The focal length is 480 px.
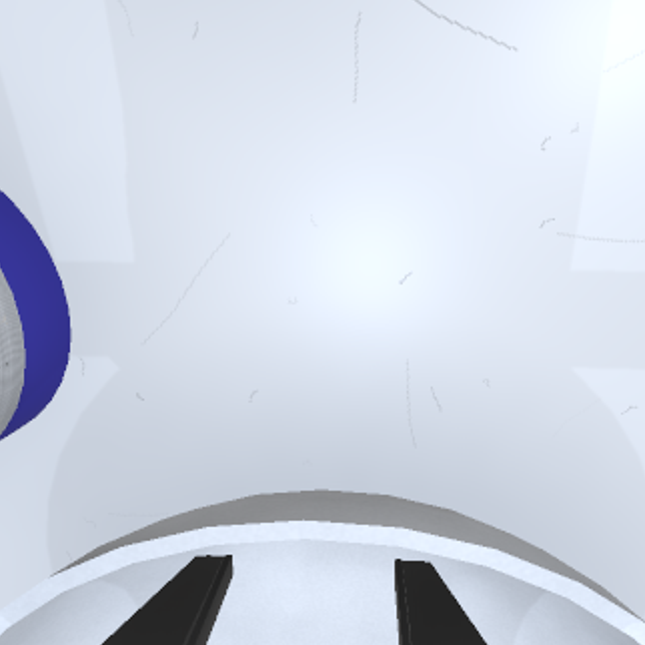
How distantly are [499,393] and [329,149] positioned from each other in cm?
6.2

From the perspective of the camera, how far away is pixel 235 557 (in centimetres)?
11.2

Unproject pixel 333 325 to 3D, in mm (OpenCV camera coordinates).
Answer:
(3, 2, 103)

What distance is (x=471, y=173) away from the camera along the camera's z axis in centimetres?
9.4

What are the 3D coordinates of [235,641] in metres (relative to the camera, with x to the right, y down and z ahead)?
(-0.023, 0.088, 0.121)

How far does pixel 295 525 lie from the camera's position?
61mm

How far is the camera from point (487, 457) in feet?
0.349

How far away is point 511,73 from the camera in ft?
0.295

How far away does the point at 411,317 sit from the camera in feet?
0.332

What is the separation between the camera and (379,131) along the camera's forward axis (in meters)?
0.094

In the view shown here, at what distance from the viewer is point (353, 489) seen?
0.112 meters

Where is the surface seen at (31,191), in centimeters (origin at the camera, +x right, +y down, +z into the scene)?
(-5.8, -2.5, 10.4)

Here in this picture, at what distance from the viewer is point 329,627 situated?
117 millimetres
